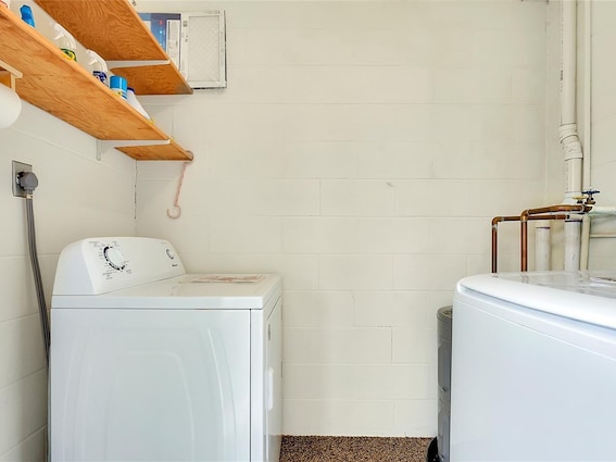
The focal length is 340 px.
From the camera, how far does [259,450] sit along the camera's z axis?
0.98m

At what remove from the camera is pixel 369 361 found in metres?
1.71

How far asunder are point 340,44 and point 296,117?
43cm

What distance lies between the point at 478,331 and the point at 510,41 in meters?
1.60

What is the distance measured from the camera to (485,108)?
1.72 m

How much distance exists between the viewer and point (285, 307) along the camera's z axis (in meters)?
1.71

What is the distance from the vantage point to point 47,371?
109cm

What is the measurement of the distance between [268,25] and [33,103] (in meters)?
1.12

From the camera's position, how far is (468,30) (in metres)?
1.72

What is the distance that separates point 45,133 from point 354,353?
1558 millimetres

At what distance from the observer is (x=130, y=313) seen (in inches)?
38.3

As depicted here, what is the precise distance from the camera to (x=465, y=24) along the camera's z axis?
172cm

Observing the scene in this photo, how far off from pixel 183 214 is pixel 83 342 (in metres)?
0.85

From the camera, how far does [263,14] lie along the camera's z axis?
1709 mm

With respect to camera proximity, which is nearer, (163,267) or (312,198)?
(163,267)

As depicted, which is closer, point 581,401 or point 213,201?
point 581,401

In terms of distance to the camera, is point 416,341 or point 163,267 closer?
point 163,267

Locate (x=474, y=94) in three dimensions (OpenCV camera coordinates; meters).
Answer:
(0.83, -0.68, 1.72)

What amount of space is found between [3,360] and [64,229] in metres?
0.45

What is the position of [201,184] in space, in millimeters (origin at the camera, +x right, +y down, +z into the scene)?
(-536, -235, 1720)

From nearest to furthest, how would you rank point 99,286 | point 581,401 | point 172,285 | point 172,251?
point 581,401 → point 99,286 → point 172,285 → point 172,251

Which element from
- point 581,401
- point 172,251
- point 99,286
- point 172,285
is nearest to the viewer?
point 581,401

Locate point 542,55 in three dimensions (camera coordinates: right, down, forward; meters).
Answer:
(1.17, -0.88, 1.74)
